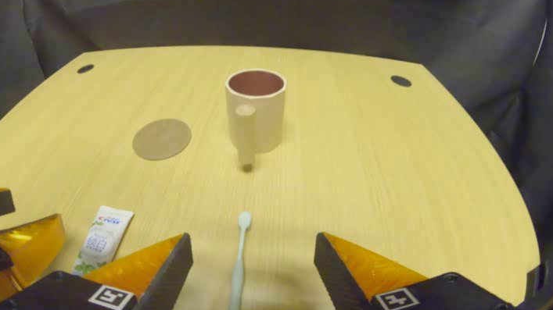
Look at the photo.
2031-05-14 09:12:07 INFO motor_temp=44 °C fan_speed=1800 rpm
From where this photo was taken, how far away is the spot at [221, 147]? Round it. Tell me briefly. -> Close to 34 centimeters.
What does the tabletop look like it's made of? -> It looks like pale wood or a wood-effect laminate.
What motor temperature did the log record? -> The log recorded a motor temperature of 44 °C.
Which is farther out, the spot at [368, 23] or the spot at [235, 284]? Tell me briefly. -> The spot at [368, 23] lies farther out.
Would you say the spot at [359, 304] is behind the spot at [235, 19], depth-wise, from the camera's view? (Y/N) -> N
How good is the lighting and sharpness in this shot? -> Brightly lit, but a little soft and grainy.
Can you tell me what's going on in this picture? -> A gripper's black and orange fingers reach over a pale table holding a mug, a round brown disc, a small tube and a thin pale stick with a rounded end.
